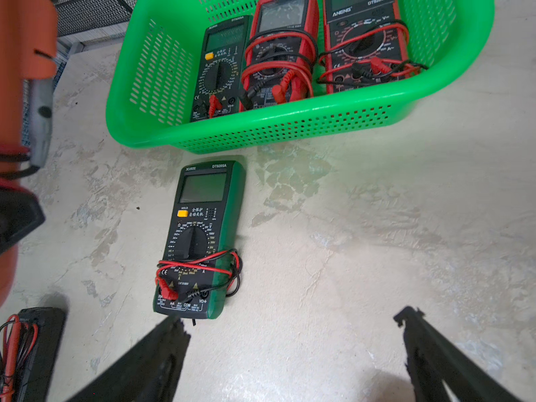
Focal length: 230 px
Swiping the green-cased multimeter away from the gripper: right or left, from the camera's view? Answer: Left
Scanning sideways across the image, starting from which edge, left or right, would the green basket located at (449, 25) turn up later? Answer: Left
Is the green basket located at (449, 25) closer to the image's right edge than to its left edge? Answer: Yes
